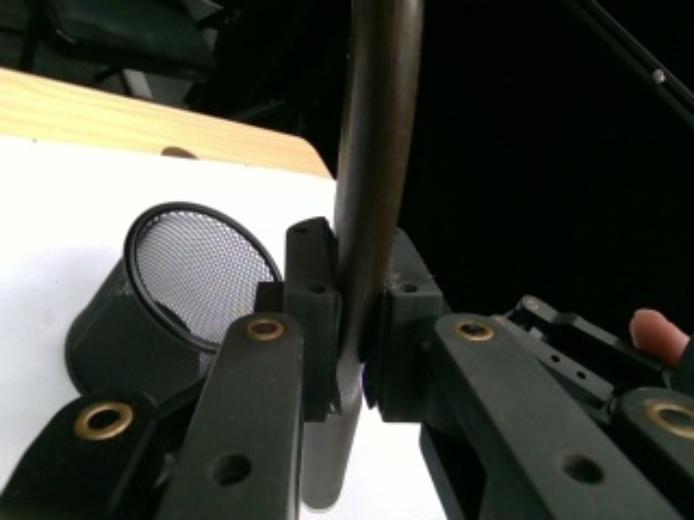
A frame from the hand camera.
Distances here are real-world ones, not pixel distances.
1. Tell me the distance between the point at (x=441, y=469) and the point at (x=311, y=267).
4.3 centimeters
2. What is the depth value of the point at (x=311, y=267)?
9.6 centimeters
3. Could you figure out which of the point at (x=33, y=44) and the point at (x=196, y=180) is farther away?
the point at (x=33, y=44)
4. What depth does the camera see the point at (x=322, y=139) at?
136.7 centimeters
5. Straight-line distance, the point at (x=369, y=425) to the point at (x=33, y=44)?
87.7 centimeters
